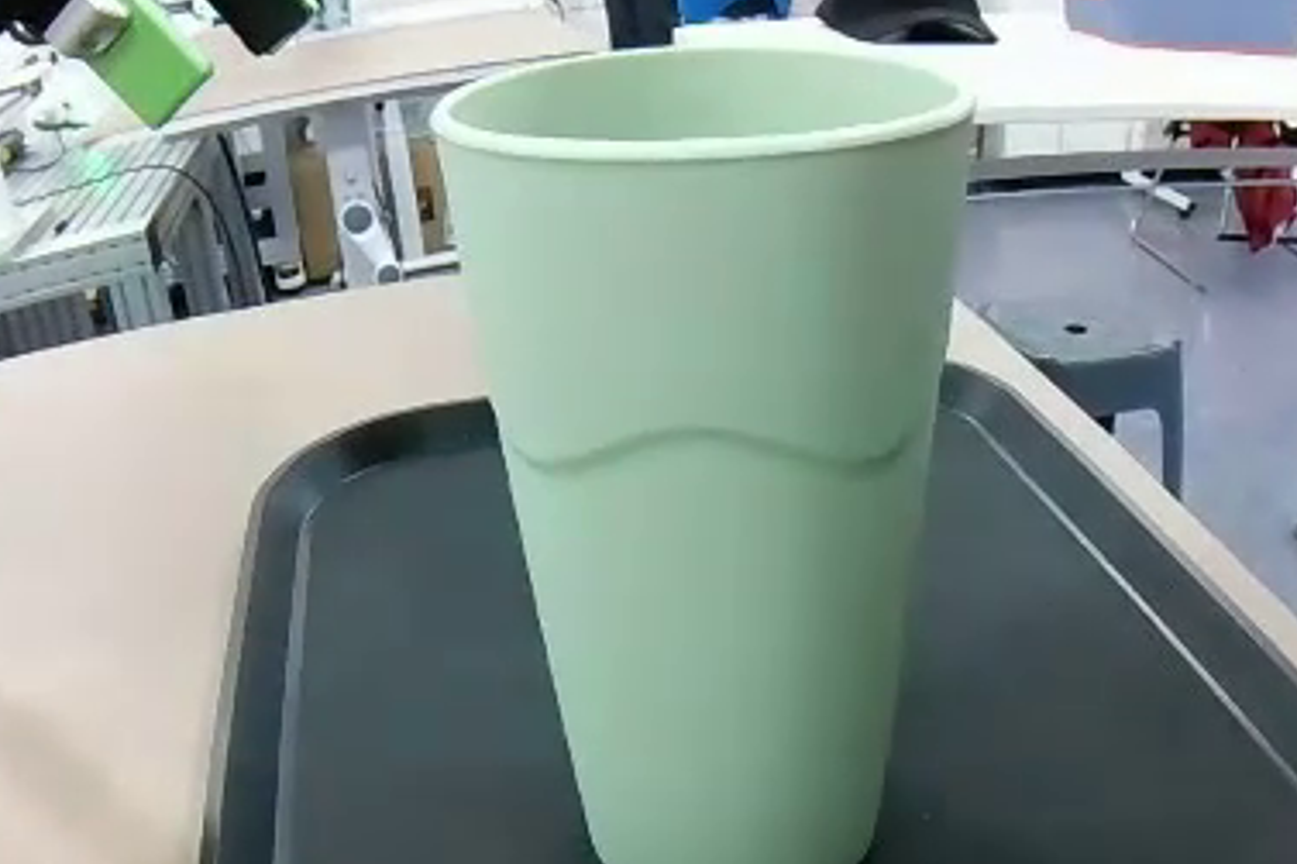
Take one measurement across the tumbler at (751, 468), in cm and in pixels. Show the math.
True span ≈ 7.3 cm
Opposite edges: (514, 511), (934, 435)
Apparent span = √((934 - 514)² + (511 - 435)²) = 427 px
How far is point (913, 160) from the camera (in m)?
0.168
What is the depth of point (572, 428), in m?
0.190
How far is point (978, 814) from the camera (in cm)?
27.6
